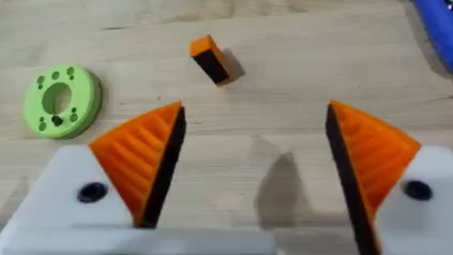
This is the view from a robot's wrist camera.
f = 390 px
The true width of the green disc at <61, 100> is 0.094 m.
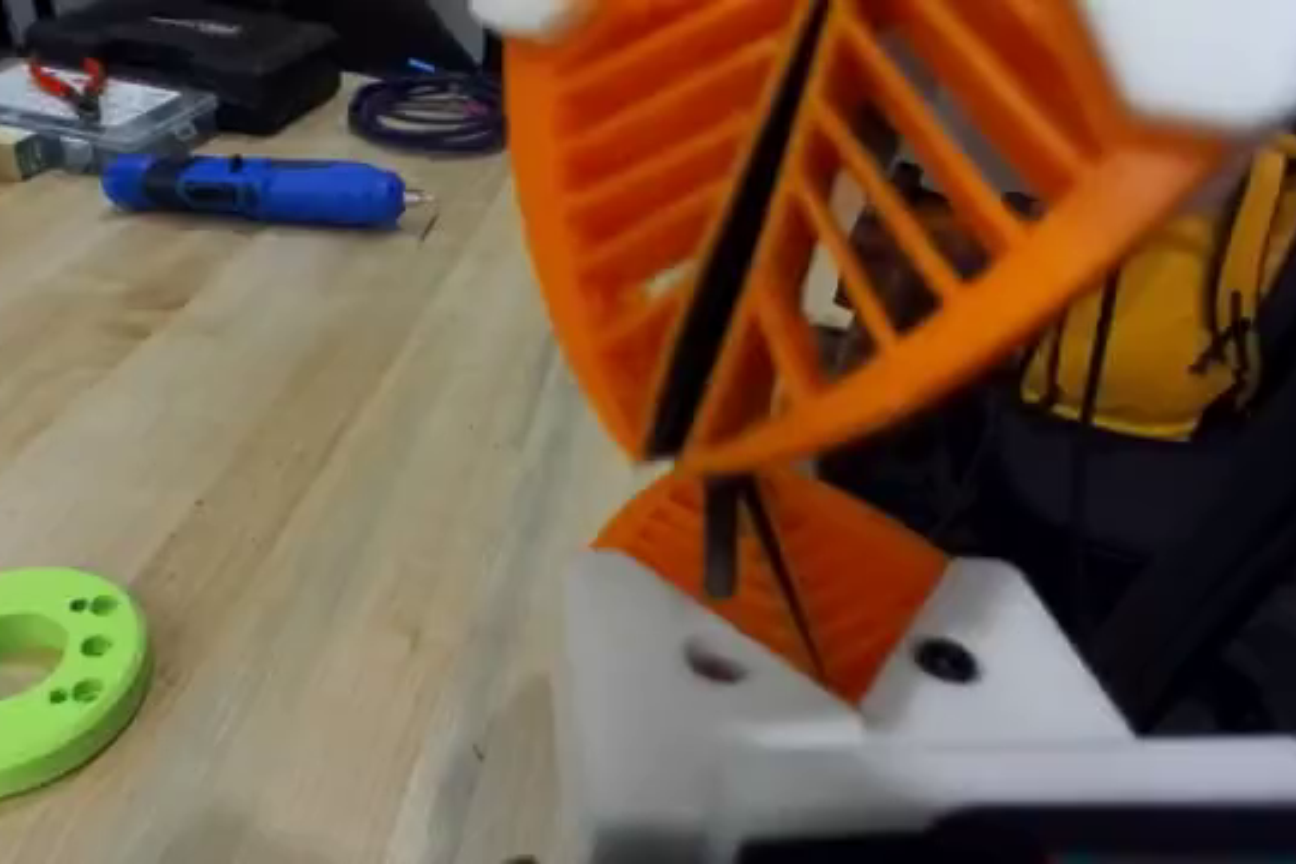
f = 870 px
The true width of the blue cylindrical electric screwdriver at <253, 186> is 0.043 m.
